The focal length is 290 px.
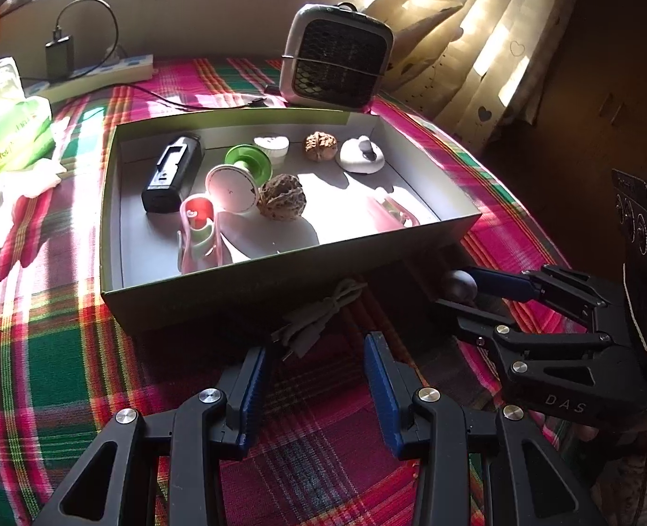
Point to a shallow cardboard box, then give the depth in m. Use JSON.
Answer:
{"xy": [271, 271], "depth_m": 0.121}

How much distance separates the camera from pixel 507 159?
823 mm

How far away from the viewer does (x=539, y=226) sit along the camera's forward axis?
32.5cm

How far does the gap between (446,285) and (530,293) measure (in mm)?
62

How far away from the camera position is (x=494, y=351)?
0.117m

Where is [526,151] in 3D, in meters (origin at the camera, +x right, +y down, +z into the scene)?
(0.698, -0.384, 0.758)

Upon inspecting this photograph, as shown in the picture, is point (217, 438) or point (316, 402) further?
point (316, 402)

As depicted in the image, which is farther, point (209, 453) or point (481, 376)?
point (481, 376)

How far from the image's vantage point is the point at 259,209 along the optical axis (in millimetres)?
167

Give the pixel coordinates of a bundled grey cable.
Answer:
(318, 318)

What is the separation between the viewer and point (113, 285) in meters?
0.098

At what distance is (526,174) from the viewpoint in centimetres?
78.7

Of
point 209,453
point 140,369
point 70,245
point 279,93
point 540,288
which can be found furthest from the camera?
point 279,93

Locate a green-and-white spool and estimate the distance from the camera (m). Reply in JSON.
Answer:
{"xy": [243, 172], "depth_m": 0.148}

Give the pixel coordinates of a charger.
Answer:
(59,58)

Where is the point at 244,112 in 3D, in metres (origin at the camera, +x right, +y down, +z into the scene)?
(-0.061, -0.117, 0.196)

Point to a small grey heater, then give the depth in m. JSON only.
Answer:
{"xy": [337, 60], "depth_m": 0.261}

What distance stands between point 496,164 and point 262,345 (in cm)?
106.3

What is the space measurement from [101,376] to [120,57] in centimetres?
47.4

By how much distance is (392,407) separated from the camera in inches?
2.92

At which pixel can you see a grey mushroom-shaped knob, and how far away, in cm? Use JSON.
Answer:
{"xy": [459, 286], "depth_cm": 16.6}

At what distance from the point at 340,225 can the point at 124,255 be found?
13.5 centimetres

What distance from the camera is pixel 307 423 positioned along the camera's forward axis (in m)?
0.111
